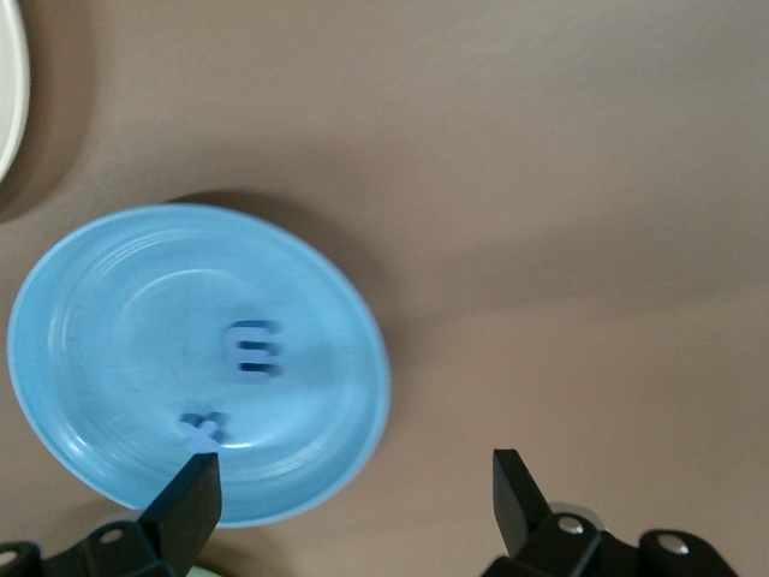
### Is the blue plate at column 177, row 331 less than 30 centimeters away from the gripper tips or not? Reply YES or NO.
YES

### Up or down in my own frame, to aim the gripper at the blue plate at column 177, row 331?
up

